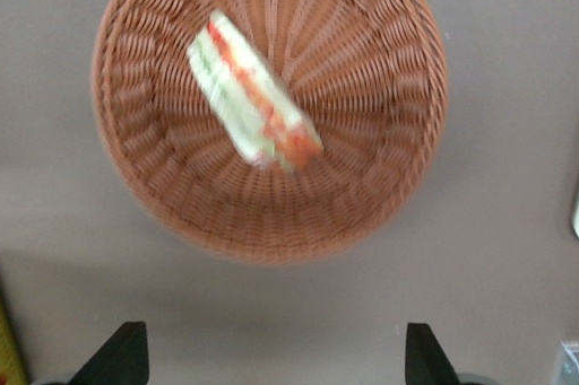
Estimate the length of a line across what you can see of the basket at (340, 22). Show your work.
True span ≈ 28.8 cm
Edges: (93, 88), (446, 88)
Apparent span = 446 − 93 = 353 px
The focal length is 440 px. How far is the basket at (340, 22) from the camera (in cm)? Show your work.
Distance = focal length × true span ÷ apparent span = 440 × 28.8 ÷ 353 = 35.9 cm
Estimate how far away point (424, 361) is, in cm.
12.1
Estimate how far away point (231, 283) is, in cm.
48.9
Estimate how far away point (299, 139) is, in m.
0.306
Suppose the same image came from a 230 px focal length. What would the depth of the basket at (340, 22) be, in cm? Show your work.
Distance = focal length × true span ÷ apparent span = 230 × 28.8 ÷ 353 = 18.8 cm
